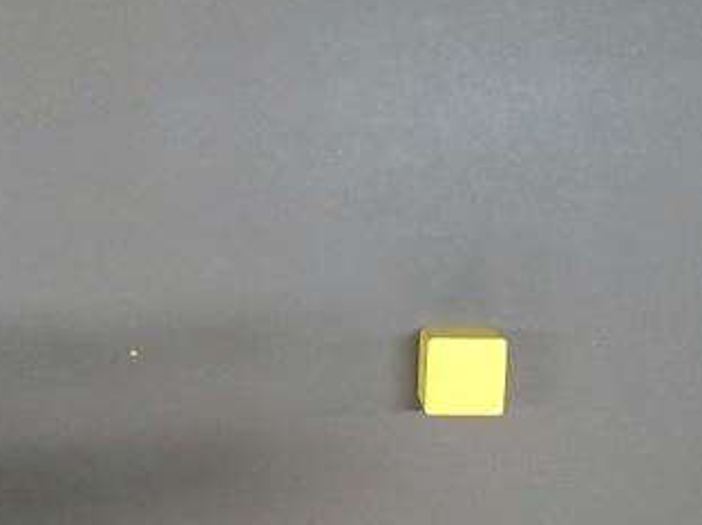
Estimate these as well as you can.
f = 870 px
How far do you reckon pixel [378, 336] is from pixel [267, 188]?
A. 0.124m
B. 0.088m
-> A. 0.124m
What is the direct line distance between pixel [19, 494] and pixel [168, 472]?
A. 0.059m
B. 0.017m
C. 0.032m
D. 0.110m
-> D. 0.110m
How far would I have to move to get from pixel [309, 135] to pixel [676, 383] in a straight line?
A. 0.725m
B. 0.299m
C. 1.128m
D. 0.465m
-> B. 0.299m
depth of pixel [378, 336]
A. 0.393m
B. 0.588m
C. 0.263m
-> B. 0.588m
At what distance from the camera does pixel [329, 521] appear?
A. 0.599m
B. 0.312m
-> A. 0.599m
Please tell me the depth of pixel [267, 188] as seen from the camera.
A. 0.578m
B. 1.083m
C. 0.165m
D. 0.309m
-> A. 0.578m
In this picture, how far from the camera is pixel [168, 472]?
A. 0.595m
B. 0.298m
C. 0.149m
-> A. 0.595m
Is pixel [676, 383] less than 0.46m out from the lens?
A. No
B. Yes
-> A. No
